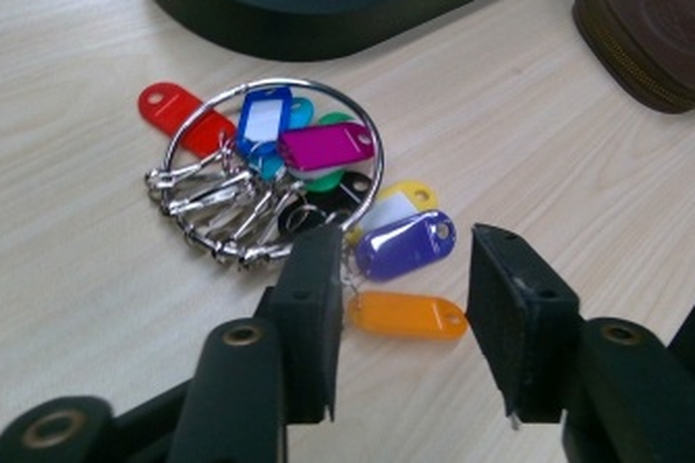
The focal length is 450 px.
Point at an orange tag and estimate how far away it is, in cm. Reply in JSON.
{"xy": [405, 316], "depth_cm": 16.9}
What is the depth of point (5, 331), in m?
0.146
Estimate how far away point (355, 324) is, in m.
0.173
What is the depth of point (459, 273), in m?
0.195
